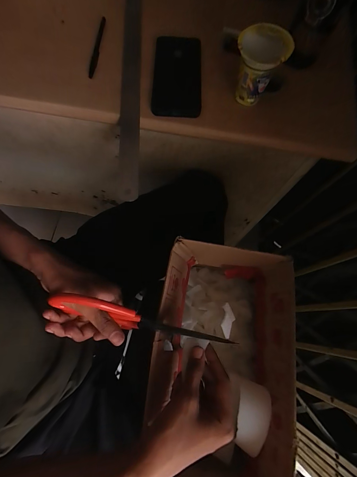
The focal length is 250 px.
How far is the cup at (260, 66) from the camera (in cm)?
35.4
